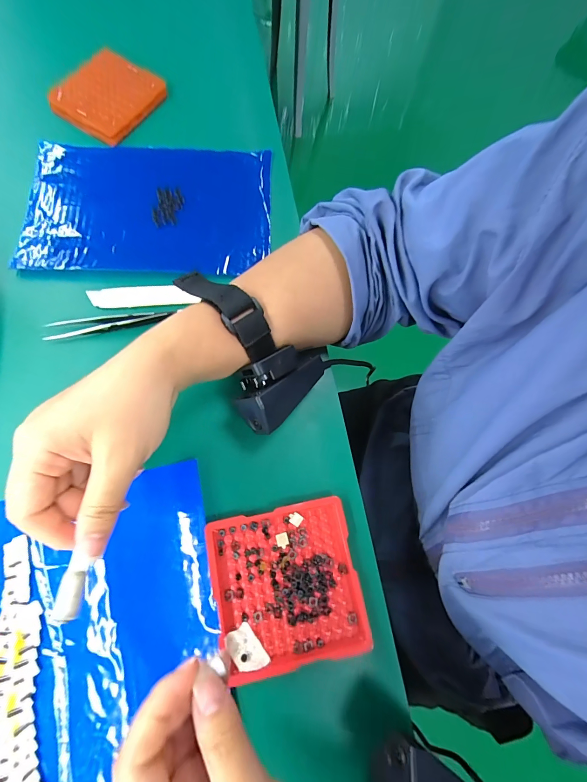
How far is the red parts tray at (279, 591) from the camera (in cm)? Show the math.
Edge pixels: (257, 514), (293, 671)
Actual span ≈ 11.3 cm
Apparent span = √((293 - 257)² + (671 - 514)²) = 161 px
Focal length ≈ 340 px
Distance = focal length × actual span / apparent span = 340 × 11.3 / 161 = 23.9 cm
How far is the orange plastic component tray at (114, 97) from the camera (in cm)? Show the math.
Edge pixels: (74, 126), (137, 66)
Actual span ≈ 9.2 cm
Apparent span = √((137 - 74)² + (126 - 66)²) = 87 px
Distance = focal length × actual span / apparent span = 340 × 9.2 / 87 = 36.0 cm
